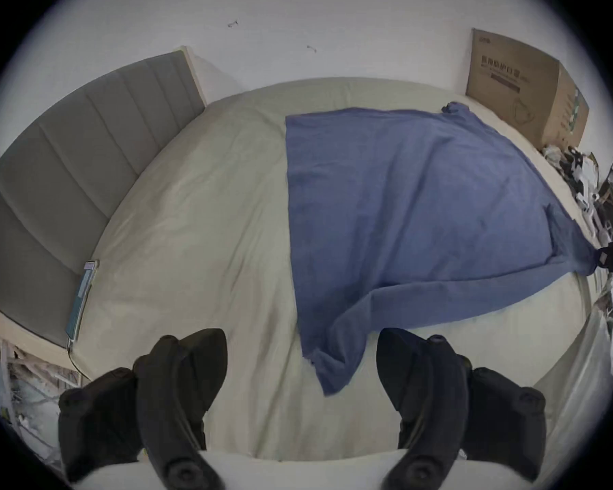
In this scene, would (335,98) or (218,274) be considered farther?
(335,98)

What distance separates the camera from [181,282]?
0.185 metres

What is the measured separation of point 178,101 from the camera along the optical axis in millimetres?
522

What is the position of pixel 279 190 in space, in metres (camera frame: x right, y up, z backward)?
(-0.034, 0.070, -0.243)

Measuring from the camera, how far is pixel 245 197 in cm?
24.5

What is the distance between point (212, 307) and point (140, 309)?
0.351 feet

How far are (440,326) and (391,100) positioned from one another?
605 millimetres

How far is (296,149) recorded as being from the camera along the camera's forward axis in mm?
297

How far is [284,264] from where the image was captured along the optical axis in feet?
0.602

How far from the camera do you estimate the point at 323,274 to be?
173 mm

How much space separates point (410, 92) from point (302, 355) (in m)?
0.871

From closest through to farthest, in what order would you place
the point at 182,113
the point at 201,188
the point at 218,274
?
the point at 218,274
the point at 201,188
the point at 182,113

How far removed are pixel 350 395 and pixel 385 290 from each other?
90 millimetres

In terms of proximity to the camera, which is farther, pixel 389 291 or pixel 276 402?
pixel 389 291

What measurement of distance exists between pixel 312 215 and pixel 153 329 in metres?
0.218

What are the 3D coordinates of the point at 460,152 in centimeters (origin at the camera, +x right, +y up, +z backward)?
(28.3, 17.0, -25.5)

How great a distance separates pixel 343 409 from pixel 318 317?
78 millimetres

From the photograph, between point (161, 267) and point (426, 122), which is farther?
point (426, 122)

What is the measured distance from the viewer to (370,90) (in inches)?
20.13

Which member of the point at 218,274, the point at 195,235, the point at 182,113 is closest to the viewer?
the point at 218,274

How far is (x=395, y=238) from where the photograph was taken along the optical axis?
0.582 ft

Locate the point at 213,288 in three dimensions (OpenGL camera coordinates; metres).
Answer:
(-0.093, -0.043, -0.178)

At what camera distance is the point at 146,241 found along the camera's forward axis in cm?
23.0
